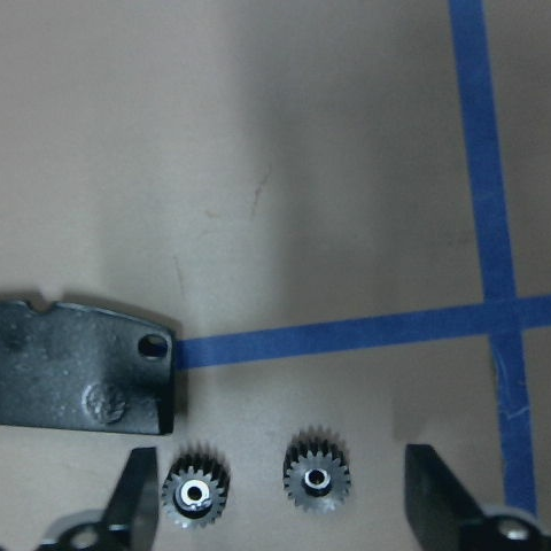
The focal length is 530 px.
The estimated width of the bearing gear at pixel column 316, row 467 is 2.1 cm.
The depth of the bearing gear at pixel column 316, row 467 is 17.5 cm.
